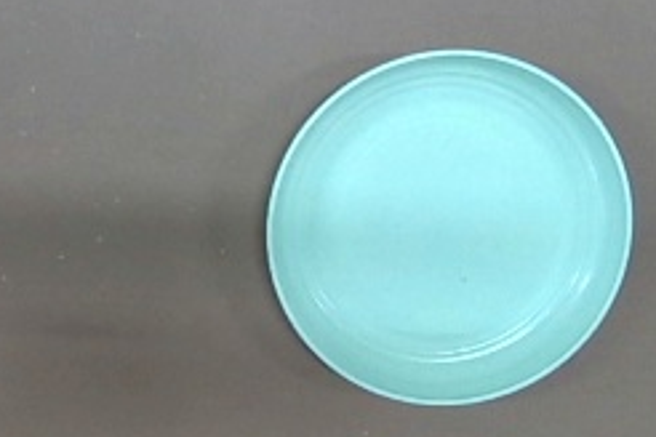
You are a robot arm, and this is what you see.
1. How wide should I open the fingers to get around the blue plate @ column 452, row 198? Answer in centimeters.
19.9 cm
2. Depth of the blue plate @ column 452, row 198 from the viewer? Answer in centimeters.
57.6 cm
